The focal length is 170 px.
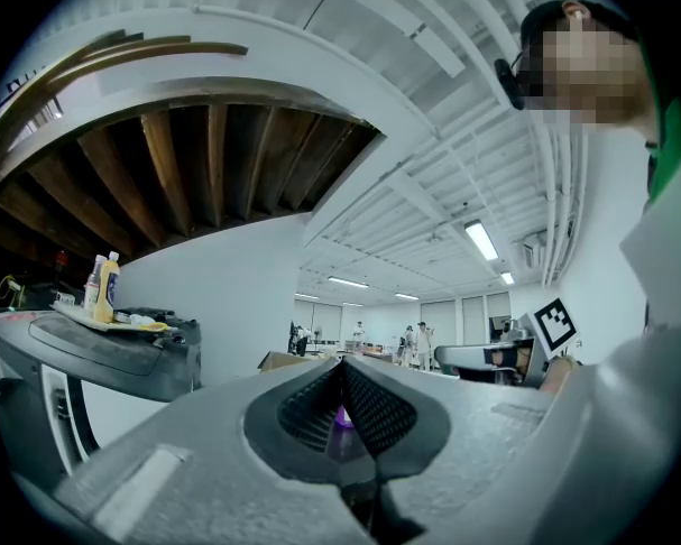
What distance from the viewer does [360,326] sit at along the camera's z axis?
203.62 inches

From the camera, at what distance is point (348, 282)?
13.628 feet

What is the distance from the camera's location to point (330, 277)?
13.578 ft

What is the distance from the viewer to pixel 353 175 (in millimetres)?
1285

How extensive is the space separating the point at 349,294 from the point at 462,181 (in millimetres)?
3928

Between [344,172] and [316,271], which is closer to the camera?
[344,172]

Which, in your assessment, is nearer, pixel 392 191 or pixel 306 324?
pixel 392 191

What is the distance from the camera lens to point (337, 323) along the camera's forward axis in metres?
5.166

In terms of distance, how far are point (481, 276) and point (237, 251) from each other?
508.0 centimetres

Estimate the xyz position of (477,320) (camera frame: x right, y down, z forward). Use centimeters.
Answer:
(409.5, 144.0, 410.9)

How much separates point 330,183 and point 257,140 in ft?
3.223

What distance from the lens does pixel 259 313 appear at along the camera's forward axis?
1.530m

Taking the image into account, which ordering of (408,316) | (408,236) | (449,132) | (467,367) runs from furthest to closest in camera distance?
(408,316) → (408,236) → (449,132) → (467,367)

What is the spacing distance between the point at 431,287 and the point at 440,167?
3900 mm

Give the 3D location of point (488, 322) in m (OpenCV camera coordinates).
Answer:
(4.402, 1.499, 3.927)

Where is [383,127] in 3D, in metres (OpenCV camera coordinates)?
(0.265, -0.927, 0.857)

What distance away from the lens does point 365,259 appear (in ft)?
10.790

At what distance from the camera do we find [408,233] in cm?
244.4

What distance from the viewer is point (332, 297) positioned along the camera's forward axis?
4881 millimetres

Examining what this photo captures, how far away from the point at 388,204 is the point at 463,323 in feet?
15.133

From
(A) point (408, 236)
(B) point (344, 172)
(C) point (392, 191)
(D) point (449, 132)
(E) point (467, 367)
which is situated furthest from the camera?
(A) point (408, 236)

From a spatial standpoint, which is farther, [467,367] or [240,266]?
[240,266]

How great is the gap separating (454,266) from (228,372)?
418.1 cm
